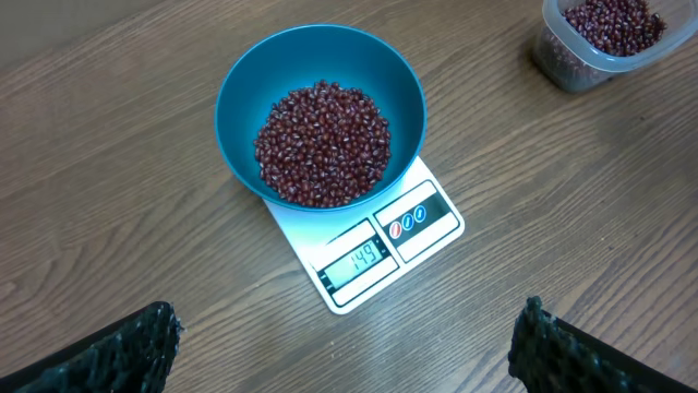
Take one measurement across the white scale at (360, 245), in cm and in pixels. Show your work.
Actual size ~ 15.0 cm
Edge pixels: (301, 261), (433, 176)
Size in the image = sqrt((433 - 301)**2 + (261 - 176)**2) = 157 px
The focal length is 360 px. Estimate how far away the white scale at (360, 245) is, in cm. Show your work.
Depth = focal length * actual size / size in the image = 360 * 15.0 / 157 = 34.4 cm
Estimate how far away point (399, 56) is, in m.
0.30
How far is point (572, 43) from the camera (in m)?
0.35
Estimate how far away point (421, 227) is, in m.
0.34
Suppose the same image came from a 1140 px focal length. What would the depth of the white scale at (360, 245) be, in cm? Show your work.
Depth = focal length * actual size / size in the image = 1140 * 15.0 / 157 = 108.9 cm
